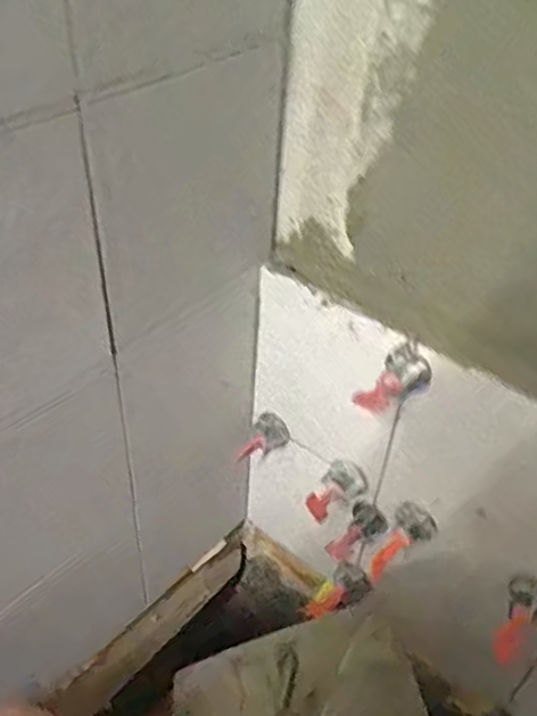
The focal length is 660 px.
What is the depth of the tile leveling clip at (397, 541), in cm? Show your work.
Edge pixels: (367, 572), (434, 519)
True size ≈ 6.4 cm
Size in pixels = √((434 − 367)² + (572 − 519)²) = 85 px
Distance from the camera = focal length × true size / size in pixels = 660 × 6.4 / 85 = 49.7 cm
